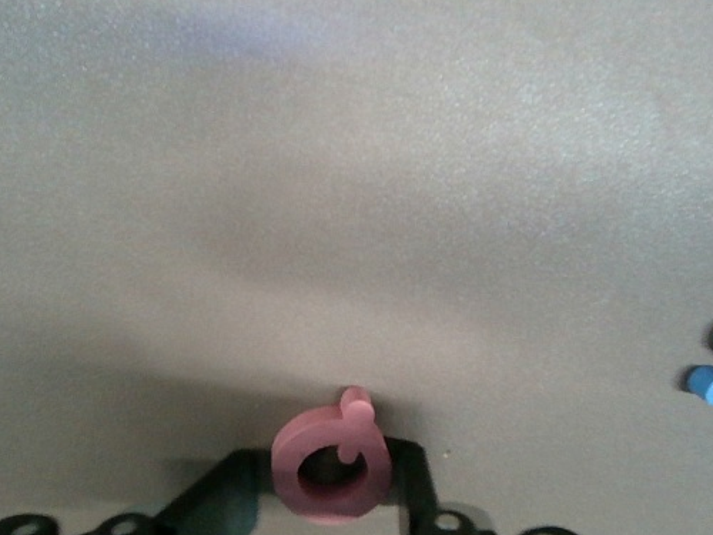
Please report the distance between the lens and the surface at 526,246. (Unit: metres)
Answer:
0.138m
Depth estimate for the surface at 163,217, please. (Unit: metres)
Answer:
0.127m
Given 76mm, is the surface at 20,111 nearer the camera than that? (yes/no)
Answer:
no
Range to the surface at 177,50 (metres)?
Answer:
0.118m
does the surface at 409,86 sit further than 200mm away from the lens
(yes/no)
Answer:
no
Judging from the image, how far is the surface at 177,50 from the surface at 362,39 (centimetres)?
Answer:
4.0cm
